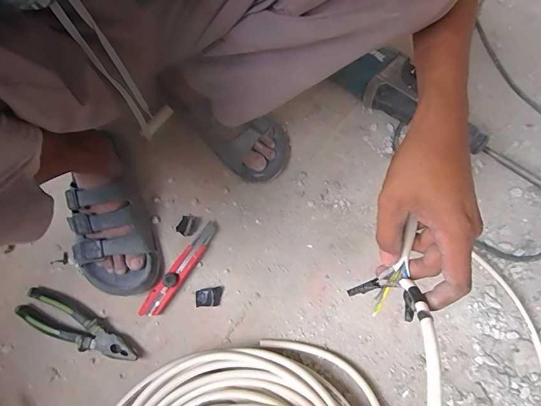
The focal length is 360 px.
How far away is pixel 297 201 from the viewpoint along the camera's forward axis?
59.4 cm

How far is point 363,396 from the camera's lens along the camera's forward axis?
0.494 metres

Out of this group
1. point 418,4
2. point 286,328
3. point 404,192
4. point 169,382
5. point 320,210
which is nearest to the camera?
point 418,4

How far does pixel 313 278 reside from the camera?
0.554 m

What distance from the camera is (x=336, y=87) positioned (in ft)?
2.144

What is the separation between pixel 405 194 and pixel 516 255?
0.398m

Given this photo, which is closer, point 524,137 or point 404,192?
point 404,192

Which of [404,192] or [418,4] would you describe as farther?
[404,192]

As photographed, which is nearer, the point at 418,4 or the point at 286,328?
the point at 418,4

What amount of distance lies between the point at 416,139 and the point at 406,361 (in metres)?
0.369

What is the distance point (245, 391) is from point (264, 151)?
35.2cm

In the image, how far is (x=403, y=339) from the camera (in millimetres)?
522

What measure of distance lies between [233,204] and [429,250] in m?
0.353

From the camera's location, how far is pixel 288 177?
1.992 feet

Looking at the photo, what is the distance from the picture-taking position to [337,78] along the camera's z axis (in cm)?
64.7

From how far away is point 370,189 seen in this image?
0.591 meters

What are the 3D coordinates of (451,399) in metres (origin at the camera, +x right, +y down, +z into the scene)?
(0.250, 0.271, 0.495)

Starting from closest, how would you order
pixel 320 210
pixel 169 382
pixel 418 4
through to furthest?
pixel 418 4 < pixel 169 382 < pixel 320 210

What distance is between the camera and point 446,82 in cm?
27.4

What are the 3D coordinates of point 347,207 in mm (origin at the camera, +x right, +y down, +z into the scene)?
(125, 7, 587)

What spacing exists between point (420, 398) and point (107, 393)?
1.430ft

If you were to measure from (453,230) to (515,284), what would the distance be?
1.268 ft

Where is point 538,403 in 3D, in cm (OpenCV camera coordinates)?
(36.6, 27.4, 48.8)
